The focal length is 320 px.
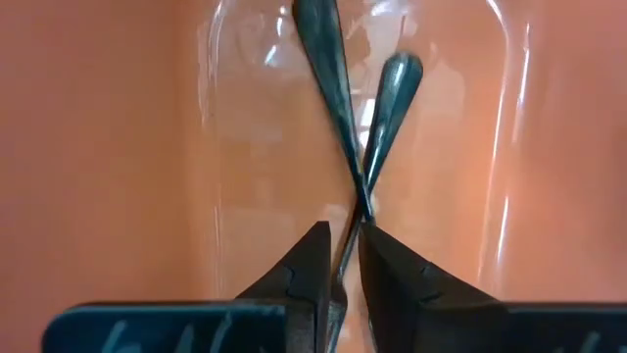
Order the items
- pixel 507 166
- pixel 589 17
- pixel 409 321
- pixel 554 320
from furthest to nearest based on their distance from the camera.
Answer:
pixel 507 166 > pixel 589 17 > pixel 409 321 > pixel 554 320

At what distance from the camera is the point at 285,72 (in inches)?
5.52

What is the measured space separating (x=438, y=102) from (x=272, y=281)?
118mm

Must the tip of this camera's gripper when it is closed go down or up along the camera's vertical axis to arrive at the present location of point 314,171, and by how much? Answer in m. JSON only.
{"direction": "up", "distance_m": 0.023}

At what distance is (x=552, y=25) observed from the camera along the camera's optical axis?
129mm

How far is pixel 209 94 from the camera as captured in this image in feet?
0.46

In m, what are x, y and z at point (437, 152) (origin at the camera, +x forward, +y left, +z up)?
(0.150, -0.057, 0.013)

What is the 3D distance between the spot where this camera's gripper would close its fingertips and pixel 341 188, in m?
0.04

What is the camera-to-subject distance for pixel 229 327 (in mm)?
35

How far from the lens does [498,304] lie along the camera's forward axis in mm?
39

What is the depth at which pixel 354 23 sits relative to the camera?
0.14 meters

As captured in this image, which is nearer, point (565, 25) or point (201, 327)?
point (201, 327)

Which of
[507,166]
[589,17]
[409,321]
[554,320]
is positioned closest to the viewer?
[554,320]

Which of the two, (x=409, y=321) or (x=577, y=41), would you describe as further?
(x=577, y=41)

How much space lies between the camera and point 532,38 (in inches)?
5.38

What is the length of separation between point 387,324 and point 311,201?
0.270ft

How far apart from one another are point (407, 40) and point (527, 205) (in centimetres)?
9.5

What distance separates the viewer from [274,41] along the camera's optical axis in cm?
13.7

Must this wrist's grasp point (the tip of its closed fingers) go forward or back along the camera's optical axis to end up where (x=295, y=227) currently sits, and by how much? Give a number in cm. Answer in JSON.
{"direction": "forward", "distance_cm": 4.6}

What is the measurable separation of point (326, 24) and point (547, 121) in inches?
4.13

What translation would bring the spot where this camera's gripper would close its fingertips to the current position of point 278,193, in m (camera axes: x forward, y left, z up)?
(0.042, 0.028, 0.012)

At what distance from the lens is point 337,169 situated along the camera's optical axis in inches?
5.92

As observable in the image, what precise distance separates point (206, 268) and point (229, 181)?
0.145 feet

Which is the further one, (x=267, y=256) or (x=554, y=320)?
(x=267, y=256)

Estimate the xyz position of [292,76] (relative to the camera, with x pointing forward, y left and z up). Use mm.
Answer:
(141, 11, 46)

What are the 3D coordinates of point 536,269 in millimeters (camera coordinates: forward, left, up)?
(149, -104, -42)

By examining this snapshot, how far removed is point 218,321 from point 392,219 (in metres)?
0.13
